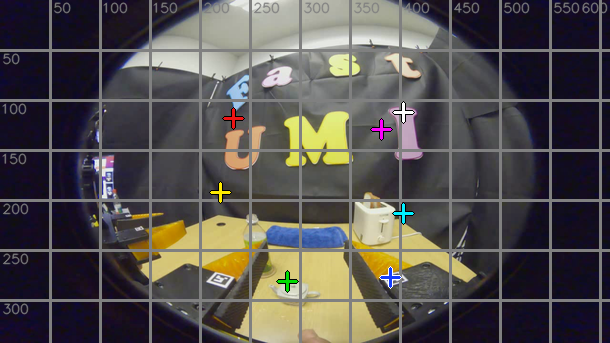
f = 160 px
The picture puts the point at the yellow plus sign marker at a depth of 98.2 cm.
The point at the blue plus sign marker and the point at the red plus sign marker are 117.8 cm apart.
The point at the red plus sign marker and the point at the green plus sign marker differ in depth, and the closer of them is the point at the green plus sign marker.
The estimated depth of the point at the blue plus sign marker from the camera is 6.3 cm.
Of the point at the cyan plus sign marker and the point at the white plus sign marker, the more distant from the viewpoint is the point at the cyan plus sign marker.
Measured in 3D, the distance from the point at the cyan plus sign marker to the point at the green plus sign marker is 69.7 cm.
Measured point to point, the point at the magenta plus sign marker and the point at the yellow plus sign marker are 106.9 cm apart.
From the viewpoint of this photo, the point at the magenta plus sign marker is 66.9 cm away.
